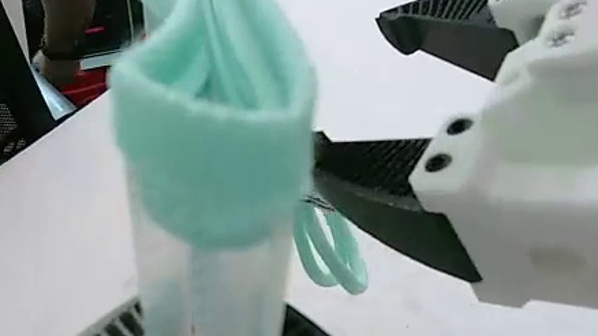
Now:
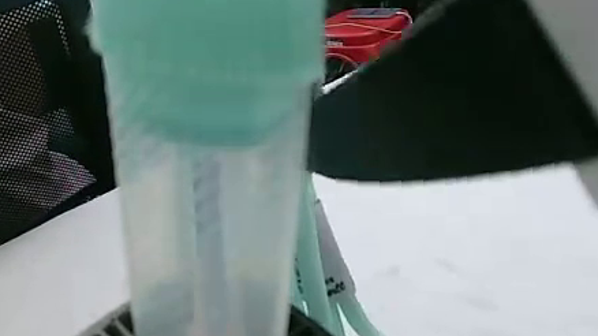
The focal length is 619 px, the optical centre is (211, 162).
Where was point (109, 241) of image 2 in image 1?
[45, 185]
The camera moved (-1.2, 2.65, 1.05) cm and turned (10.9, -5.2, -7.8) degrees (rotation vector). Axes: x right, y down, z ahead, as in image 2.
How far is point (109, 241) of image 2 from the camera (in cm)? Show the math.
Same point in image 1: (45, 185)
Lens distortion: small
Corrected for the turn = (45, 185) rotated by (-10.9, 5.2, 7.8) degrees = (91, 284)
Parallax in y = 284 - 241 = 43 px
Pixels from centre = 284 - 162 = 122 px
Depth = (focal length · move down - pixels from centre · move ahead) / parallax = (619 · 2.65 - 122 · 1.05) / 43 = (1640.35 - 128.1) / 43 = 1512.25 / 43 = 35.2 cm
